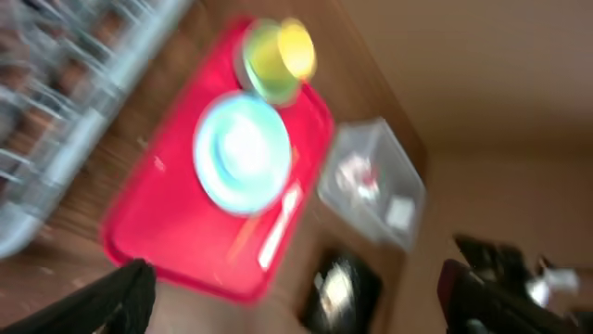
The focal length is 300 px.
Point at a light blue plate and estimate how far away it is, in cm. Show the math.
Position in the image: (242, 142)
Opposite edges: (217, 103), (267, 204)
Span in pixels = √((267 - 217)² + (204 - 103)²) = 113 px
Physical span ≈ 18.7 cm
Depth = focal length × physical span / span in pixels = 300 × 18.7 / 113 = 49.6 cm
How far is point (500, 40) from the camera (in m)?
0.589
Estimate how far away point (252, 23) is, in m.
0.482
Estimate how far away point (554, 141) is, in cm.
77.0
